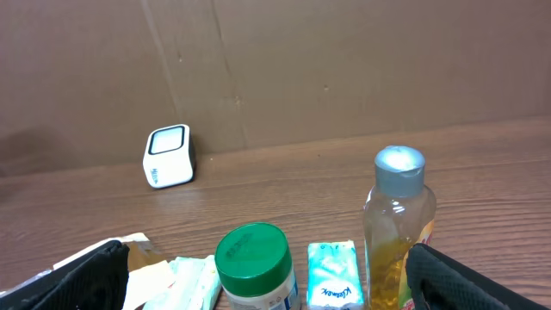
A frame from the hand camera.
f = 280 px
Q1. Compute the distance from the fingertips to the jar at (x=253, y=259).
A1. roughly 0.146 m

